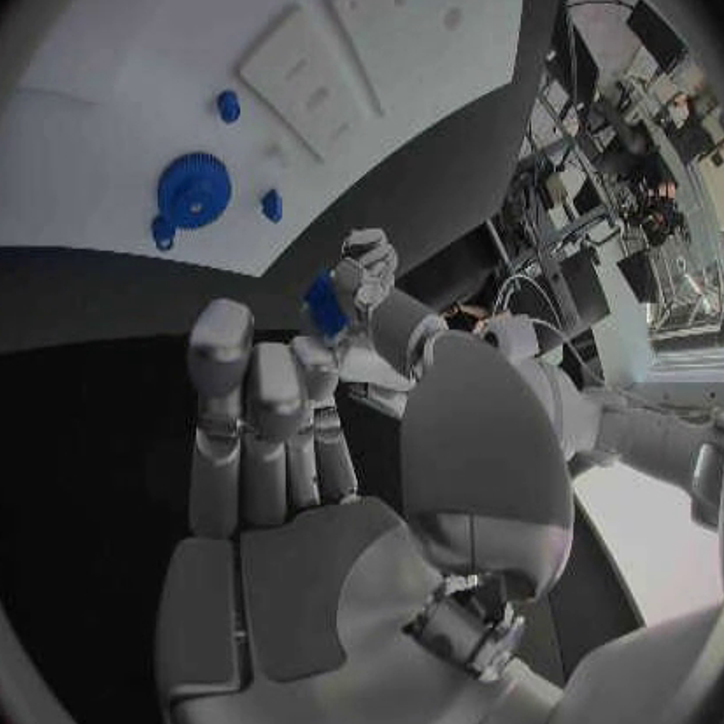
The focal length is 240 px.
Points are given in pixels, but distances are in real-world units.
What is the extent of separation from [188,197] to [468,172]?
38.9 centimetres

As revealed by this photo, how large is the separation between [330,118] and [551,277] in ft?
4.182

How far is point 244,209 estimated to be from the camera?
20.0 centimetres

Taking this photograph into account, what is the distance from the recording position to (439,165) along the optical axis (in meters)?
0.280

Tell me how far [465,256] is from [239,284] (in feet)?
4.241

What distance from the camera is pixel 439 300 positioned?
134.4cm

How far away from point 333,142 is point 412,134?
0.096 m

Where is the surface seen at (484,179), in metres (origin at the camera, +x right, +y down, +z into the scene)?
(0.229, -0.272, 0.358)

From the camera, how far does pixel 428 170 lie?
0.285m

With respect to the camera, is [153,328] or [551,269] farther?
[551,269]

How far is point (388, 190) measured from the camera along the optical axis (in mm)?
291

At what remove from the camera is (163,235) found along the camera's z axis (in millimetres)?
144

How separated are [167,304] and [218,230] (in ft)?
0.414

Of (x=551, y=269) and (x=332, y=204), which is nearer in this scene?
(x=332, y=204)

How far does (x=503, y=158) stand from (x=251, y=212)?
40.4cm

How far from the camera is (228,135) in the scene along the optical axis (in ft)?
0.420

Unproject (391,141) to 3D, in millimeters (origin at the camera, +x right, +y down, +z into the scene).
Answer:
(32, -188, 210)

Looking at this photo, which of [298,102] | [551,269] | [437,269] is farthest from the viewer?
[437,269]

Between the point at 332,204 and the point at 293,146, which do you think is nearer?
the point at 293,146

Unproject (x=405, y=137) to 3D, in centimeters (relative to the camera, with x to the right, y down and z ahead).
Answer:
(4.8, -19.6, 21.3)

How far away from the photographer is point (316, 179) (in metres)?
0.217

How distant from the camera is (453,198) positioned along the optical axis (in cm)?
38.5

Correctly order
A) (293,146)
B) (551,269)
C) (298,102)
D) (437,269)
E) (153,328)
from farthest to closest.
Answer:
(437,269) → (551,269) → (153,328) → (293,146) → (298,102)
